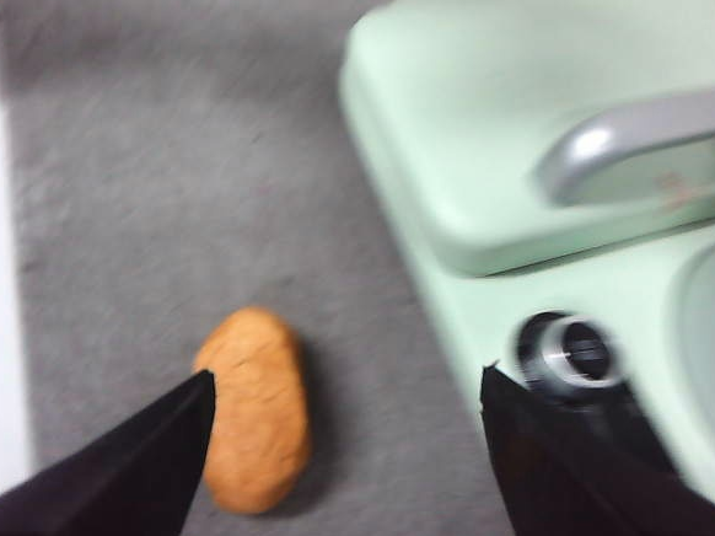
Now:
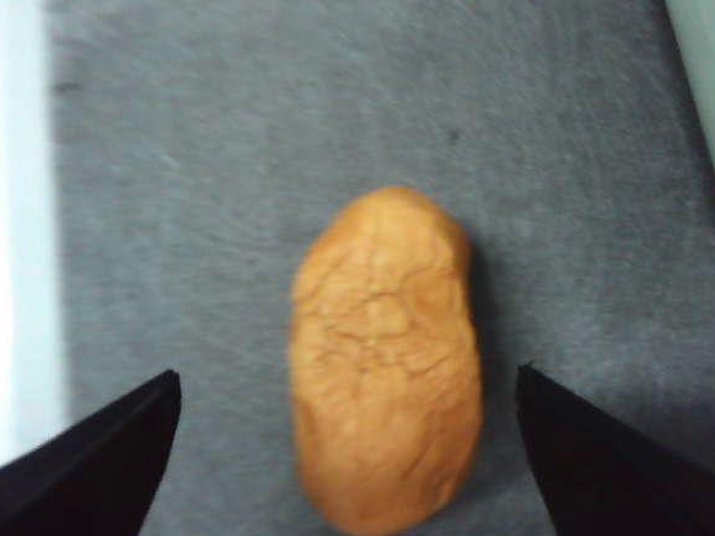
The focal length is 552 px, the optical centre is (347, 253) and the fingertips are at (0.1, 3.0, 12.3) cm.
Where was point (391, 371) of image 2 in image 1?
[253, 400]
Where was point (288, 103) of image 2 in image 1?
[183, 270]
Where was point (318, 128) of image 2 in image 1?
[204, 283]
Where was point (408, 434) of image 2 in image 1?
[265, 432]
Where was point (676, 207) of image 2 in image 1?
[413, 313]
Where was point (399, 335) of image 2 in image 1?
[256, 381]
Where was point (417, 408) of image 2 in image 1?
[268, 418]
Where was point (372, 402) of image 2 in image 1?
[244, 417]
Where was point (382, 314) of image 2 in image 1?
[246, 371]
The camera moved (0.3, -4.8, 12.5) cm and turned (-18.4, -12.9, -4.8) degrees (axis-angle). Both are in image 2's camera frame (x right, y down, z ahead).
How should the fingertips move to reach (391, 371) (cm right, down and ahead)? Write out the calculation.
Match in image 1: (253, 400)
Lens distortion: small
Corrected for the turn = (253, 400) rotated by (18.4, 12.9, 4.8) degrees = (376, 215)
Shift in y = 215 − 371 = -156 px
Pixels from centre = 215 − 253 = -38 px
Depth = (focal length × move down − pixels from centre × move ahead) / shift = (552 × (-4.8) − (-38) × 12.5) / (-156) = (-2649.6 − (-475)) / (-156) = -2174.6 / (-156) = 13.9 cm
Right of the camera = (x − centre x) × depth / focal length = (391 − 347) × 13.9 / 552 = 1.1 cm
Down from the camera = (y − centre y) × depth / focal length = (371 − 253) × 13.9 / 552 = 3.0 cm
Offset = (right, down, depth) − fingertips = (1.1, 3.0, 13.9) − (0.1, 3.0, 12.3) = (1.0, 0.0, 1.6) cm
If I closed now, would that point be between the fingertips? no
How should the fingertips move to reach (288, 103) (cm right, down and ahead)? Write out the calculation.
Match in image 1: (183, 270)
Lens distortion: small
Corrected for the turn = (183, 270) rotated by (18.4, 12.9, 4.8) degrees = (315, 82)
Shift in x = 315 − 288 = 27 px
Pixels from centre = 315 − 347 = -32 px
Depth = (focal length × move right − pixels from centre × move ahead) / shift = (552 × 0.3 − (-32) × 12.5) / 27 = (165.6 − (-400)) / 27 = 565.6 / 27 = 20.9 cm
Right of the camera = (x − centre x) × depth / focal length = (288 − 347) × 20.9 / 552 = -2.2 cm
Down from the camera = (y − centre y) × depth / focal length = (103 − 253) × 20.9 / 552 = -5.7 cm
Offset = (right, down, depth) − fingertips = (-2.2, -5.7, 20.9) − (0.1, 3.0, 12.3) = (-2.3, -8.7, 8.6) cm
If I closed now, would that point be between the fingertips? no
